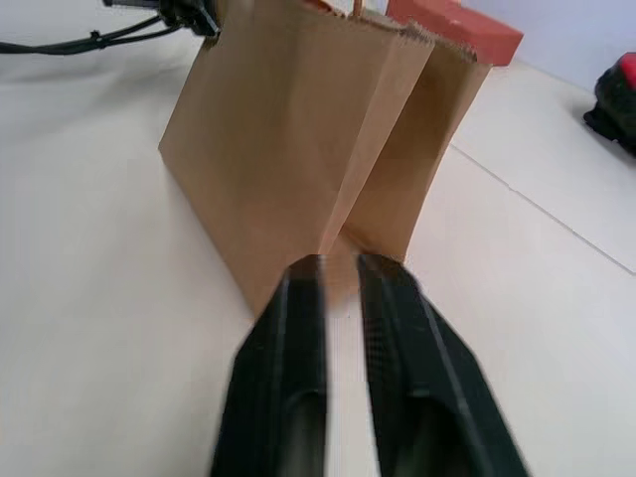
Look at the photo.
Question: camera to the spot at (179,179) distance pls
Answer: 23.4 centimeters.

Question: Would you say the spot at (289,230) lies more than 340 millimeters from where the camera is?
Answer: No.

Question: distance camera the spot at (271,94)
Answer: 15.4 centimeters.

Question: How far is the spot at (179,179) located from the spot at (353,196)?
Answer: 14.3 centimeters.

